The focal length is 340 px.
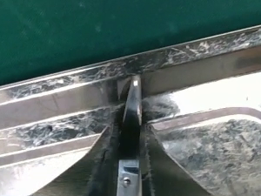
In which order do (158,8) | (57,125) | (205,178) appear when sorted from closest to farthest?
(205,178)
(158,8)
(57,125)

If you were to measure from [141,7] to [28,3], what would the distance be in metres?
0.046

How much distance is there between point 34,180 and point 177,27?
0.097 metres

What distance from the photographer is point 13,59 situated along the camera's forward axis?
145 millimetres

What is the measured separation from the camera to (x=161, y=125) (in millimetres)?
152

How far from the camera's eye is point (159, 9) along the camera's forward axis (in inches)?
5.29

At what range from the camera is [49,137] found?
157mm

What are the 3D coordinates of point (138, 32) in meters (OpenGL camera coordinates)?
(0.003, 0.027, -0.138)

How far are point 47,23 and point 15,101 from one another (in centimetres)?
3.8

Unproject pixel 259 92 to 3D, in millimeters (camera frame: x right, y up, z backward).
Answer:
(56, 2, -144)

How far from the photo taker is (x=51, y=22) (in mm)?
139

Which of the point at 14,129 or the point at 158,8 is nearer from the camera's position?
the point at 158,8

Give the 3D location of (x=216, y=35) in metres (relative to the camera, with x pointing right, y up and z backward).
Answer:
(0.035, 0.026, -0.135)

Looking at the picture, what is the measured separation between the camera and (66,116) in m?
0.153

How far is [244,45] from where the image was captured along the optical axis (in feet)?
0.448

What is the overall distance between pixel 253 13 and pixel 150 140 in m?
0.066

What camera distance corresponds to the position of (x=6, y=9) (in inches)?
5.43

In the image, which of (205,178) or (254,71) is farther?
(254,71)

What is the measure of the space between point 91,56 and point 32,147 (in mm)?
51

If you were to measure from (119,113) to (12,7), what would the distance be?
6.3 cm

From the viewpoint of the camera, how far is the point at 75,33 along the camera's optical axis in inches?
5.50

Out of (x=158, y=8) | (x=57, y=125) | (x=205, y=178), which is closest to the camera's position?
(x=205, y=178)
